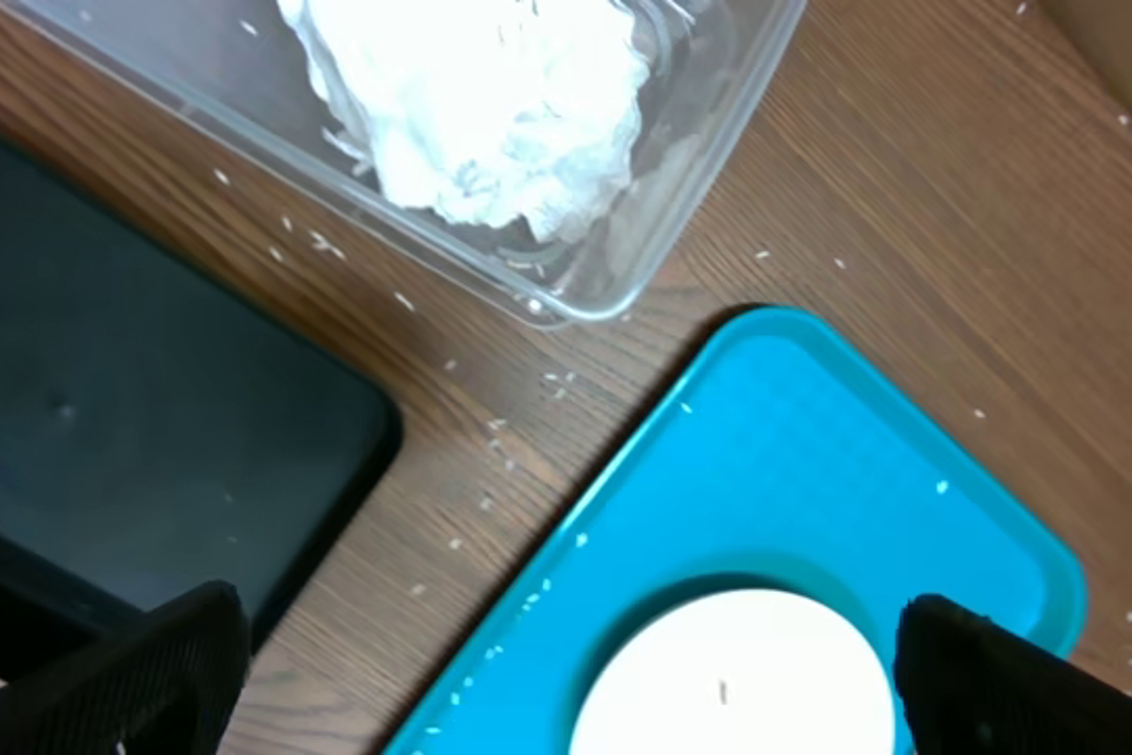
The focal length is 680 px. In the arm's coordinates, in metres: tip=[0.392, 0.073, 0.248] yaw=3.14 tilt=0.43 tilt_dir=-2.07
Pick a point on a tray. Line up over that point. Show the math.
Tray: pixel (789, 483)
Where the gripper would land: (464, 407)
Gap right in the image ~ 0.178 m
Gap up in the image ~ -0.046 m
Image right, in the arm's axes = (cos(yaw), sin(yaw)) = (cos(3.14), sin(3.14)) = (-1.000, 0.002)
Image up, in the arm's axes = (-sin(yaw), cos(yaw)) = (-0.002, -1.000)
Move = gap right * image right + gap up * image up = 0.178 * (-1.000, 0.002) + (-0.046) * (-0.002, -1.000) = (-0.178, 0.046) m
Goal = tip + move = (0.392, 0.073) + (-0.178, 0.046) = (0.214, 0.119) m
Distance to move = sqrt((-0.178)**2 + 0.046**2) = 0.184 m
Lined up already (within 0.02 m)? 0.184 >= 0.02, so no
